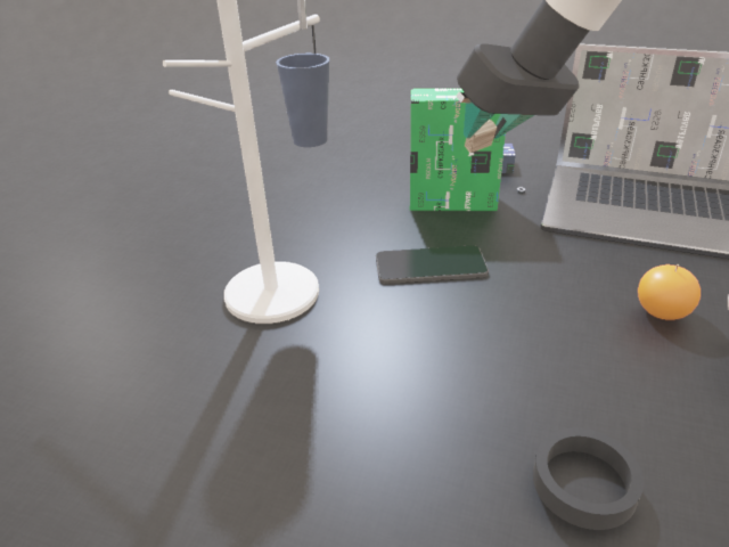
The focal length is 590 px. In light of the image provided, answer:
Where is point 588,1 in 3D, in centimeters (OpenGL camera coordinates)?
(18.4, 22.4, -48.7)

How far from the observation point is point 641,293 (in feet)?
2.492

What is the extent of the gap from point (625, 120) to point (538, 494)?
0.747 metres

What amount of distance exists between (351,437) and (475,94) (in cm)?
36.8

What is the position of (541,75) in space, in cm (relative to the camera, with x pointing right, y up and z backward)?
(16.3, 18.2, -54.4)

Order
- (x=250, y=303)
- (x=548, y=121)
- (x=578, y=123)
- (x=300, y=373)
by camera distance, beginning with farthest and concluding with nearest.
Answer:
(x=548, y=121) → (x=578, y=123) → (x=250, y=303) → (x=300, y=373)

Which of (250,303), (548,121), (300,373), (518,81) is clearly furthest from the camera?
(548,121)

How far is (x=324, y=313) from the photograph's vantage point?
2.631ft

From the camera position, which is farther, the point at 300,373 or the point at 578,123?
the point at 578,123

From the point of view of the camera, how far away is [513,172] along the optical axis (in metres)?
1.130

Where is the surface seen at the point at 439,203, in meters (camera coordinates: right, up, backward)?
(0.128, 0.120, -1.015)

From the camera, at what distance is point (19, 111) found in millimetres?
1523

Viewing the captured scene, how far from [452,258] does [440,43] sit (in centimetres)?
126.6

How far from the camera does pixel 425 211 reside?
1.023m

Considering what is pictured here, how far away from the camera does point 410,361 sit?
721mm

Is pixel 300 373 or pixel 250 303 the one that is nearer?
pixel 300 373

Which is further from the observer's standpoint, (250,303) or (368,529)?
(250,303)

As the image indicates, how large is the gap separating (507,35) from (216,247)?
4.783 feet

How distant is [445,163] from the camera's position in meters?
0.972

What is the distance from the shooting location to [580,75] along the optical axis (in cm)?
104.6

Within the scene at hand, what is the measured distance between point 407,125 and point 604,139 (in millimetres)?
444

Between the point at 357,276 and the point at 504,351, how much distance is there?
0.249m

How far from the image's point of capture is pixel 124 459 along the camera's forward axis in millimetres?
616
